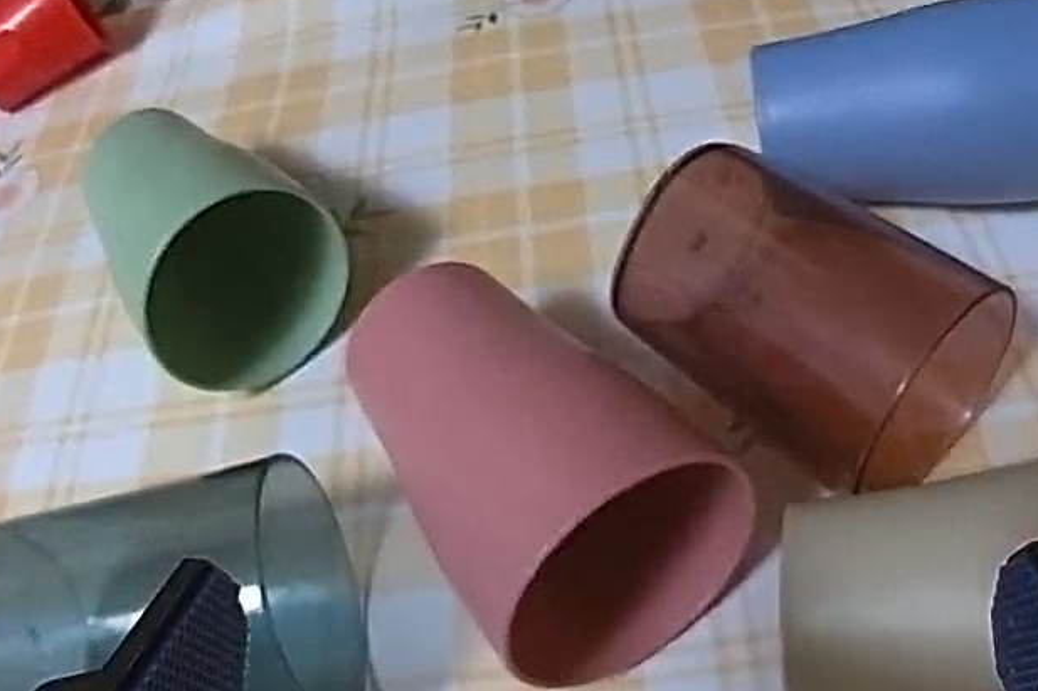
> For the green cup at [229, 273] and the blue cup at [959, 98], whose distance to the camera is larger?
The green cup sits farther back.
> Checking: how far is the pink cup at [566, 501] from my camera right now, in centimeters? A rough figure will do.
That's 21 cm.
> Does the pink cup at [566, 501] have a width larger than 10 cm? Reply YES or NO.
NO
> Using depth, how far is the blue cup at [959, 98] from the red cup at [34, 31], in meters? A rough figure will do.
Somewhere around 0.41 m.
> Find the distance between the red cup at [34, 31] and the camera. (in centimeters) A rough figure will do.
The depth is 43 cm.
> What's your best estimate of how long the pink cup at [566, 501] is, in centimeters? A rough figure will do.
around 12 cm
